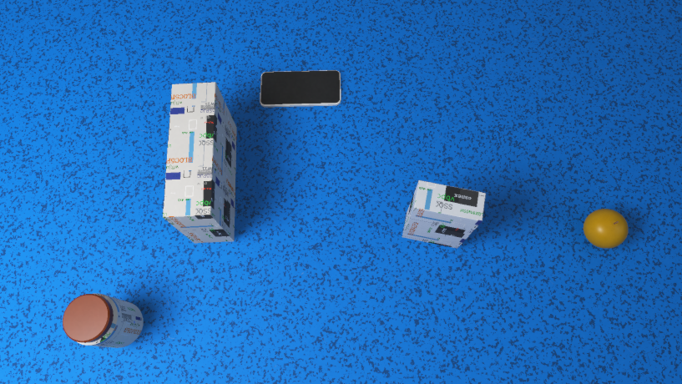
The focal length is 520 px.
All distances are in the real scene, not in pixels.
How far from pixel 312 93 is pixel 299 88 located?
27 millimetres

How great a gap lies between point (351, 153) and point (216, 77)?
29.2 cm

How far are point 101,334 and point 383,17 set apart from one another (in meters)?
0.724

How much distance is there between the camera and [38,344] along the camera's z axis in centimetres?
79.9

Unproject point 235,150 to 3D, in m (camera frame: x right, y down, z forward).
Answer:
(-0.183, -0.072, 0.896)

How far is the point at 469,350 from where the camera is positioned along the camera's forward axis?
0.790 metres

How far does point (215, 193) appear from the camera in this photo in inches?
28.94

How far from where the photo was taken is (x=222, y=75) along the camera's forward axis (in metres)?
0.949

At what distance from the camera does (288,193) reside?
87.4cm

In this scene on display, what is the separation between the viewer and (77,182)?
885 millimetres

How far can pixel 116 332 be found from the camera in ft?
2.355

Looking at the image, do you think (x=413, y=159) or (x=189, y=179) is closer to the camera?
(x=189, y=179)

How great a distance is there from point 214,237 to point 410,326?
13.25 inches

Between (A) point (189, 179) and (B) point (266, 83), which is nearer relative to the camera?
(A) point (189, 179)

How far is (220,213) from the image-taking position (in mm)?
761

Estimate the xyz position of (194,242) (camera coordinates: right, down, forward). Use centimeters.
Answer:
(-23.9, 8.2, 84.2)

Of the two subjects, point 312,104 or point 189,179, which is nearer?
point 189,179

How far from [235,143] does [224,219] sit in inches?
6.67

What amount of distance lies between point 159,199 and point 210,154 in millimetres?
201

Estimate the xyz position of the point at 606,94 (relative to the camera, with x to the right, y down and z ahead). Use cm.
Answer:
(47.0, -17.3, 92.6)

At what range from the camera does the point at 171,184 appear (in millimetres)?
715
